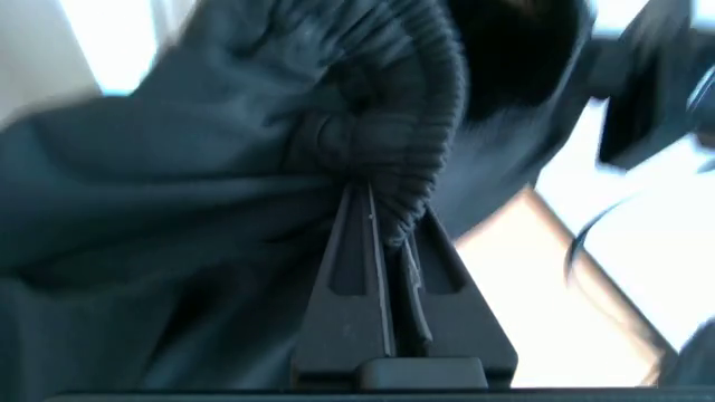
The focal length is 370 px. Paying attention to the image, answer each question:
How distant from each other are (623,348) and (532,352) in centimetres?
42.4

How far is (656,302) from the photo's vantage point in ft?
4.581

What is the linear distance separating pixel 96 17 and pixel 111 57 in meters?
0.066

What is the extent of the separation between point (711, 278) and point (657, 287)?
0.171 m

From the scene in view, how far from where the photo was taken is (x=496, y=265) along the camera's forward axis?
4.944ft

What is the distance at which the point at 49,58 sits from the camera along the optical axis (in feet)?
1.792

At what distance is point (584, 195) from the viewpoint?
1.473m

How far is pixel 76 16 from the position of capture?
1.715 feet

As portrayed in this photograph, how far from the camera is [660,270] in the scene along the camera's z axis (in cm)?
134.5

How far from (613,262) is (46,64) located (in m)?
1.854

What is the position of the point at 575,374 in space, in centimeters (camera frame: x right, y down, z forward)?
(81.5, 63.0, 132.6)

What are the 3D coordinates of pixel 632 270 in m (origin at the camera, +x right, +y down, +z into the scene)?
(1.105, 0.267, 1.429)

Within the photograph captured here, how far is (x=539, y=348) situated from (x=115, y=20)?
156.6 cm

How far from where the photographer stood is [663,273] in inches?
52.91

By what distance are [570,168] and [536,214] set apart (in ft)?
0.925

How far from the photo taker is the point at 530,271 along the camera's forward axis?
1.521 m

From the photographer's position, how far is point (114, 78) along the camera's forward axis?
620mm

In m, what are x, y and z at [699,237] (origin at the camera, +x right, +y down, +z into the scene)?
(1.162, 0.113, 1.212)
